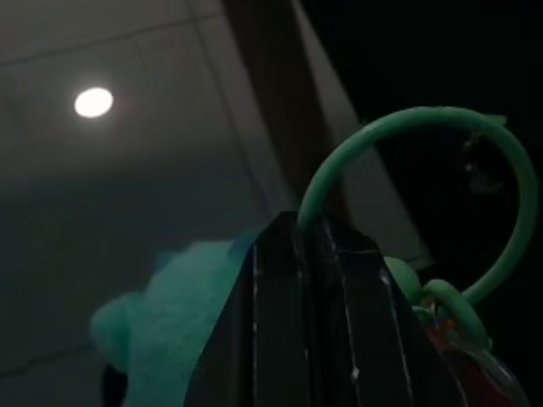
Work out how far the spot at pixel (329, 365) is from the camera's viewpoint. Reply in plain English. From the lens, the spot at pixel (329, 365) is about 79mm away.
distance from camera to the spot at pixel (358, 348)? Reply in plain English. The spot at pixel (358, 348) lies at roughly 77mm from the camera.
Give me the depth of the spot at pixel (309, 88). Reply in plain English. The estimated depth of the spot at pixel (309, 88) from the camera is 533mm.
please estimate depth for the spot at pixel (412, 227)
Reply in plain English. Looking through the camera, the spot at pixel (412, 227) is about 999mm away.
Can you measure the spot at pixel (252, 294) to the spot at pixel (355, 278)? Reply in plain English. Straight-line distance, the spot at pixel (252, 294) to the spot at pixel (355, 278): 13mm.
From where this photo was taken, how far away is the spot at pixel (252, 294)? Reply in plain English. The depth of the spot at pixel (252, 294) is 85mm.
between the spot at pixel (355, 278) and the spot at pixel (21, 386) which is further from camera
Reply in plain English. Between the spot at pixel (355, 278) and the spot at pixel (21, 386), the more distant from the lens is the spot at pixel (21, 386).
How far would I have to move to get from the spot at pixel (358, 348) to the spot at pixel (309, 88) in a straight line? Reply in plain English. The segment joining the spot at pixel (358, 348) and the spot at pixel (309, 88) has a length of 468mm.
